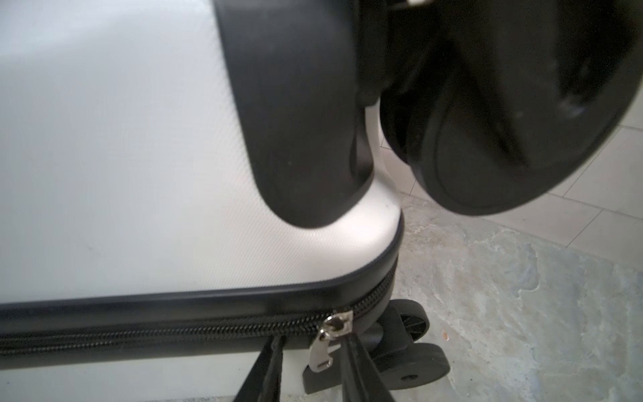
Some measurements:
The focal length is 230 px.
<question>In this picture, how far from the camera is the point at 501,200? Answer in a sentence.</question>
<answer>In camera coordinates, the point at 501,200 has a depth of 0.072 metres.</answer>
<question>From the camera's point of view, is the point at 206,185 or the point at 563,290 farther away? Answer in a sentence.</question>
<answer>Of the pair the point at 563,290 and the point at 206,185, the one farther out is the point at 563,290.</answer>
<question>Tell me which of the point at 505,252 and the point at 293,65 is more distant from the lens. Answer in a sentence.</question>
<answer>Between the point at 505,252 and the point at 293,65, the one lying at greater depth is the point at 505,252.</answer>
<question>I want to know how far the point at 155,221 is from the camera. Answer in a sentence.</question>
<answer>The camera is separated from the point at 155,221 by 0.064 metres.</answer>
<question>How far do you reckon the point at 293,65 is from the point at 563,290? Answer in a sentence.</question>
<answer>The estimated distance from the point at 563,290 to the point at 293,65 is 0.485 metres.</answer>
<question>Give me the direct distance from the point at 155,221 to the point at 159,285. Answer in a sentence.</question>
<answer>The real-world distance between the point at 155,221 and the point at 159,285 is approximately 0.022 metres.</answer>
